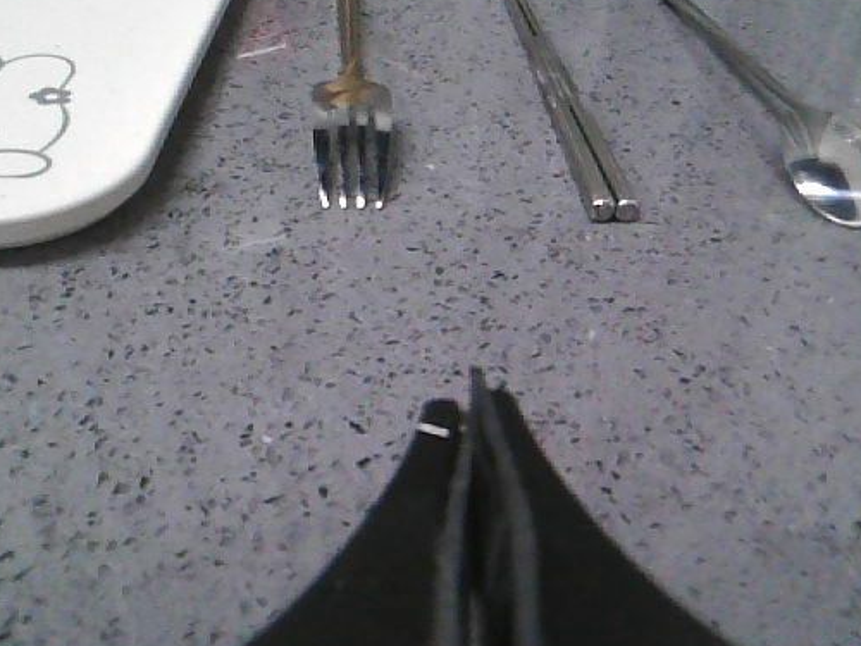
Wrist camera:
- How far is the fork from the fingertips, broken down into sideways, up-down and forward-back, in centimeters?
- Looks like 3.3 cm to the left, 1.7 cm up and 13.4 cm forward.
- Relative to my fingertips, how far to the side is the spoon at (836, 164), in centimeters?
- Just about 11.5 cm to the right.
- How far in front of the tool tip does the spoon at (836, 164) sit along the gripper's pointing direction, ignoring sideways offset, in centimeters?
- Approx. 16.2 cm.
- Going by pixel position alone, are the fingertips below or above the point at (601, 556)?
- In the photo, the fingertips are above the point at (601, 556).
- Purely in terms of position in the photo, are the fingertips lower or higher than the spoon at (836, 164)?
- In the photo, the fingertips appear lower than the spoon at (836, 164).
